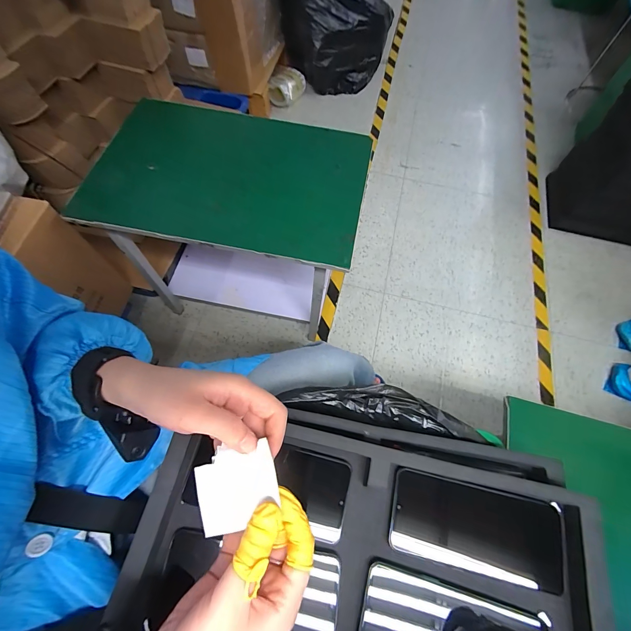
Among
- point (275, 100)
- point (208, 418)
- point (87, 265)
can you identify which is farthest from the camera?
point (275, 100)

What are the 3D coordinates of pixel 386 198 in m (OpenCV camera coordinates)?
(0.304, -0.502, 1.357)

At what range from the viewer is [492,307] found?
1.160m

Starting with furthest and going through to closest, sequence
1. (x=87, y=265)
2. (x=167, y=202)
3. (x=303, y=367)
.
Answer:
(x=87, y=265), (x=167, y=202), (x=303, y=367)

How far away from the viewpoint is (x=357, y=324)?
110.0 centimetres

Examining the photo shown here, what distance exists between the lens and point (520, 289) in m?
1.209

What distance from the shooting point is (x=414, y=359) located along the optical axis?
3.490ft

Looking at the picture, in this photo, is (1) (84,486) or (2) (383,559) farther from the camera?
(1) (84,486)

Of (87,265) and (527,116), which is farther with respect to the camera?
(527,116)

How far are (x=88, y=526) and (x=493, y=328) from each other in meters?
1.192

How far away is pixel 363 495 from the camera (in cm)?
33.5

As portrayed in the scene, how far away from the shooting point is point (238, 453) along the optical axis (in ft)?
0.745

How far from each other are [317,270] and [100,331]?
460mm

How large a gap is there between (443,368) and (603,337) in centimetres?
64.4

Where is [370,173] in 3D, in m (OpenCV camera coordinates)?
(0.242, -0.631, 1.404)

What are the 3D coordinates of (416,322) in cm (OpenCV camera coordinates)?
(35.9, 2.4, 112.0)

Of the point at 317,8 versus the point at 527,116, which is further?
the point at 527,116

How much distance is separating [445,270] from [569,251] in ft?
1.869

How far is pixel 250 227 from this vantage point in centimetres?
64.8

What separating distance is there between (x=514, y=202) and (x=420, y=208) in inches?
16.33

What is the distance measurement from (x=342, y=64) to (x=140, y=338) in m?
1.746

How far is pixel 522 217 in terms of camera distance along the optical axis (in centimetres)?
132.9

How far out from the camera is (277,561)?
0.220 m
